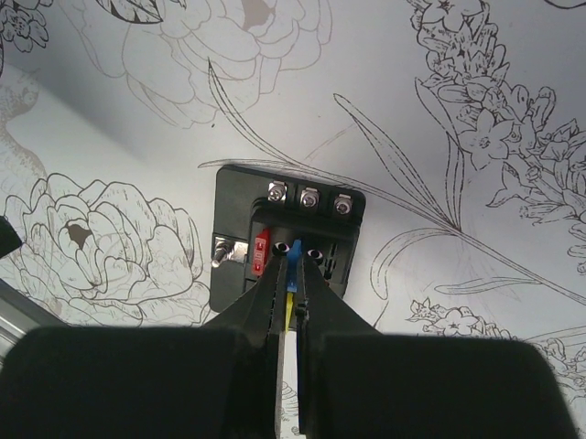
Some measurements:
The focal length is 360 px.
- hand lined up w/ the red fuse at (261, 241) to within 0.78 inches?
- yes
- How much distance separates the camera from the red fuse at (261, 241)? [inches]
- about 6.3 inches
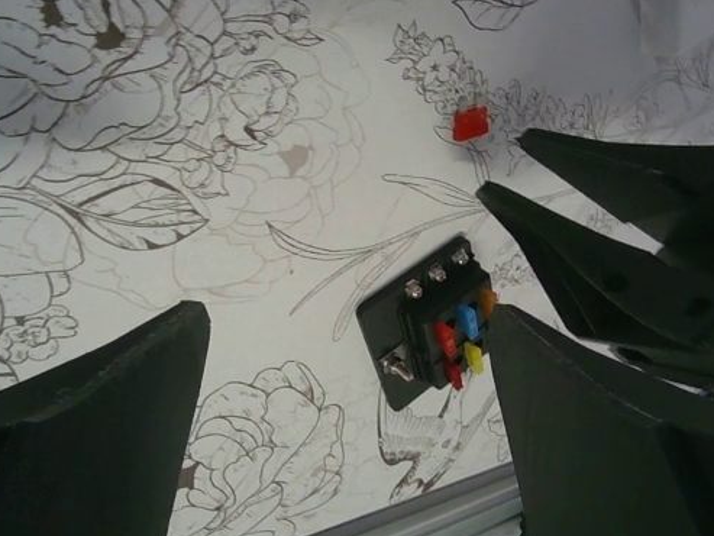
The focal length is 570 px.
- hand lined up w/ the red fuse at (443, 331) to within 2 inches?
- no
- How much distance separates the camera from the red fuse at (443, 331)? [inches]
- about 10.8 inches
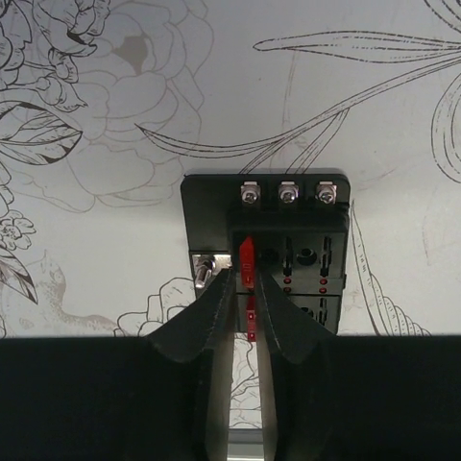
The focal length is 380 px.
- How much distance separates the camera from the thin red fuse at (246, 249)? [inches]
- about 5.9 inches
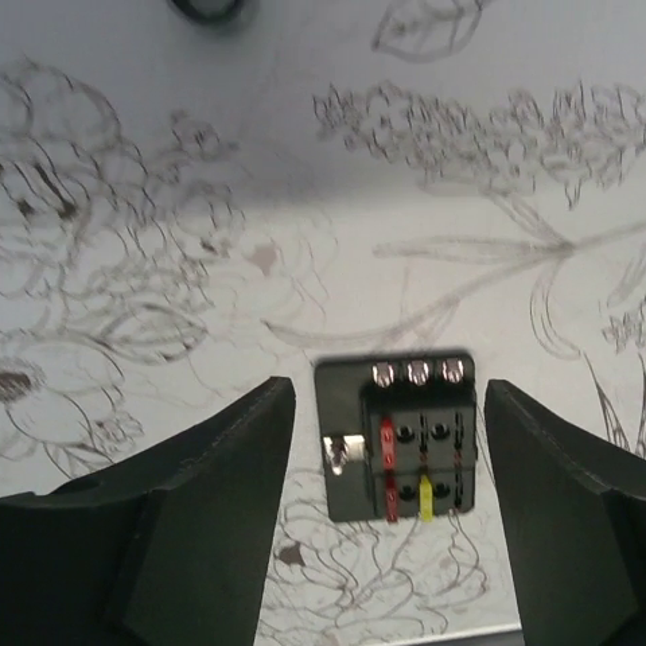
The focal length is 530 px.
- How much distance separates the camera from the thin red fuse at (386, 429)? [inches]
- about 8.5 inches
